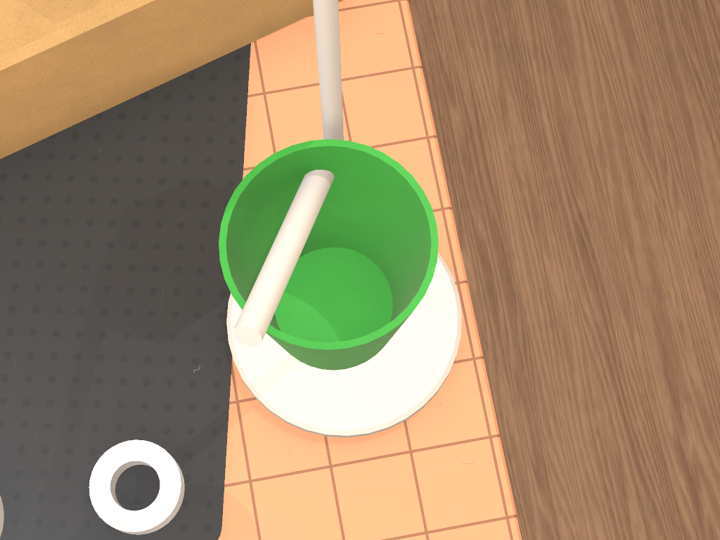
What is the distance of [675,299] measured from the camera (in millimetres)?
1898

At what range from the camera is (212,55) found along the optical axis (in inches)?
39.31

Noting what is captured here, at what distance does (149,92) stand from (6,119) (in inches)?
4.28

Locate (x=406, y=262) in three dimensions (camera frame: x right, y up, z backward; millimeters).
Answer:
(21, 3, -631)

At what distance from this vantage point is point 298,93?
1.00m

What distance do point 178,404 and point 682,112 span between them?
121.6 centimetres

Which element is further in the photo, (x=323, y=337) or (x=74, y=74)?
(x=74, y=74)

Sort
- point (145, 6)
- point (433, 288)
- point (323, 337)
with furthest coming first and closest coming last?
point (433, 288) → point (145, 6) → point (323, 337)

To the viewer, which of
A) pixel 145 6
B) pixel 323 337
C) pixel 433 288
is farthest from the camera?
pixel 433 288

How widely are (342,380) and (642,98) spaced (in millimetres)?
1164

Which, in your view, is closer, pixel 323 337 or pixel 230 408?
pixel 323 337

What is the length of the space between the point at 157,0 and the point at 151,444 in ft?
0.93

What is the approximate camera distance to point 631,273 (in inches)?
75.08

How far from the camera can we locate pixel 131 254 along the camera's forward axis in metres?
0.97

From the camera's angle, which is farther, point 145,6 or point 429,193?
point 429,193

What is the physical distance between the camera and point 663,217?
192.8 centimetres

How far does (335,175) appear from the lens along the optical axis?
610 mm

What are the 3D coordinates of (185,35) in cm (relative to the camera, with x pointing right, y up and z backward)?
(-11.7, 15.8, -95.0)

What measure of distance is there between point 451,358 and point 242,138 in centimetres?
21.5

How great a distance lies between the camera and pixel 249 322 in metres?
0.55

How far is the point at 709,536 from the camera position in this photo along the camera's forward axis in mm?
1814

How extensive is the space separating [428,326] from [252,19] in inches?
9.66

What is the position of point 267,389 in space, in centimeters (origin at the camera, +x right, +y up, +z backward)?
(-6.1, -7.9, -92.8)
